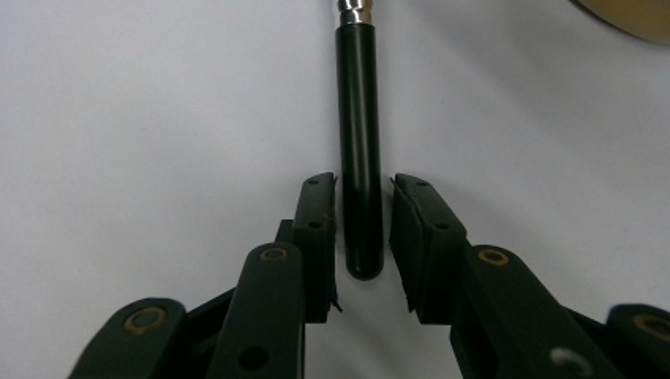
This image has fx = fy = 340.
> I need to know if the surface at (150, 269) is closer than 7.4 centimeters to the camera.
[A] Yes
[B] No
[B]
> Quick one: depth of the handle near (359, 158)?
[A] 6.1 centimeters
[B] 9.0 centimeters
[B]
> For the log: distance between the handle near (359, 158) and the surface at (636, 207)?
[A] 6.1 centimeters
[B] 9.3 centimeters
[B]
